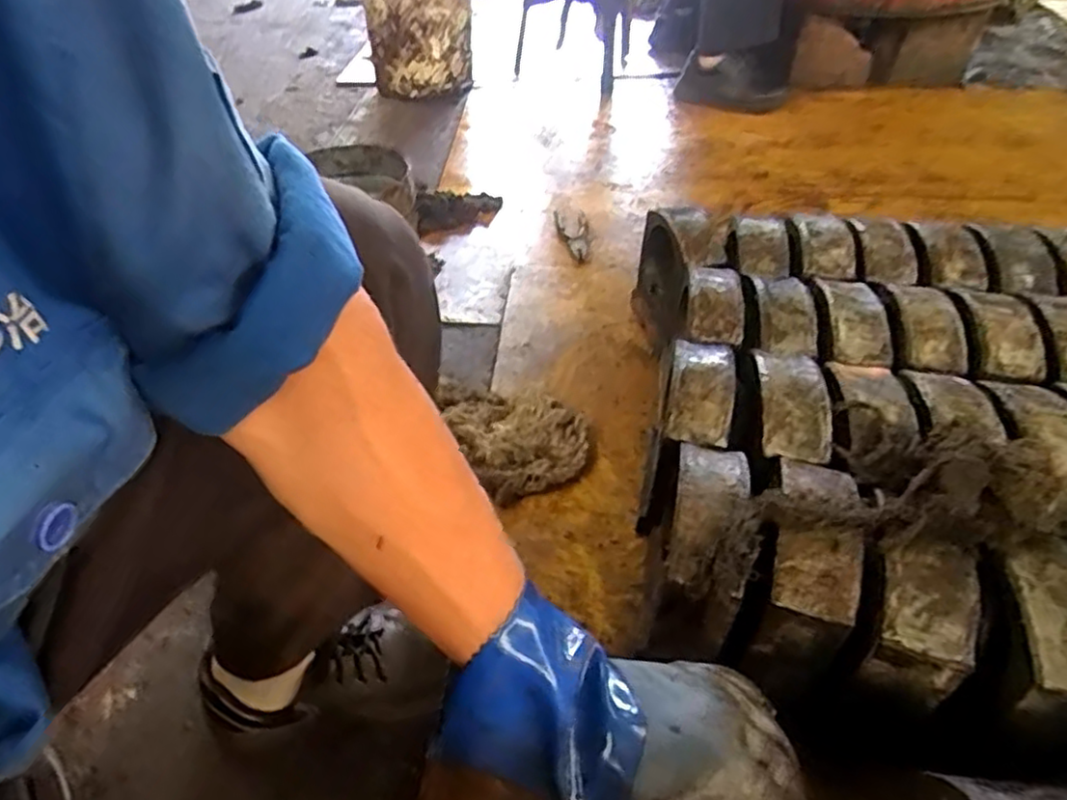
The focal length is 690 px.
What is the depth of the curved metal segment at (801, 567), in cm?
59.7
